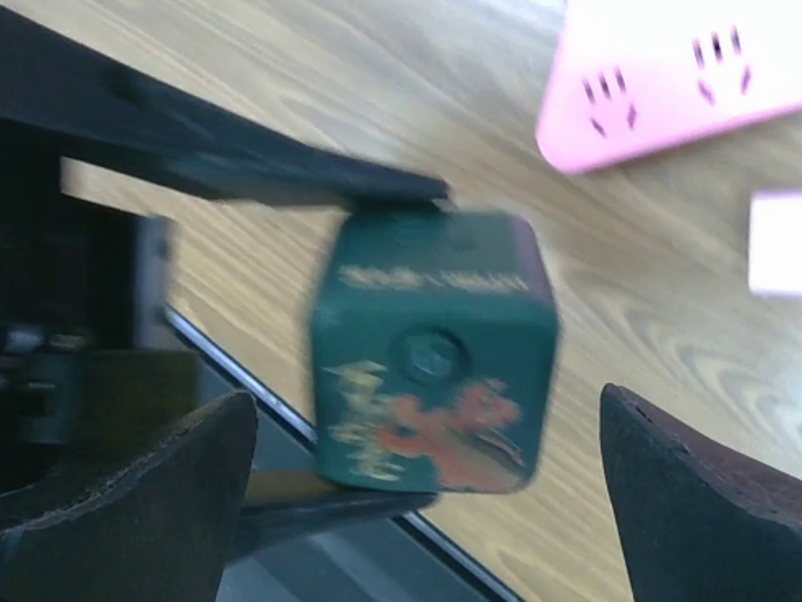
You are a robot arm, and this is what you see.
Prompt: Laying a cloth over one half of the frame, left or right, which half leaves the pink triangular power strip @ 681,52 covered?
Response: right

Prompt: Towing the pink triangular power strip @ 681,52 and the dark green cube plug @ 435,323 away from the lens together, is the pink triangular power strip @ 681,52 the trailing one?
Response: no

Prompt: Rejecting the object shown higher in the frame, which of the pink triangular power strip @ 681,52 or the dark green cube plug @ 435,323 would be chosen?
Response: the dark green cube plug

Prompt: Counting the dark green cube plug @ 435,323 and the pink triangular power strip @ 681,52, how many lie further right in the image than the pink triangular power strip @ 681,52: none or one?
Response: none

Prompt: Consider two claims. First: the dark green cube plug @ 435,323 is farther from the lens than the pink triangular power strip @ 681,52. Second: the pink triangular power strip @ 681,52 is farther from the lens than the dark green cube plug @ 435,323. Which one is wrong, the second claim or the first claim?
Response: the first claim

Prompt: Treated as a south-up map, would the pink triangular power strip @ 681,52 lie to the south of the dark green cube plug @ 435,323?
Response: yes

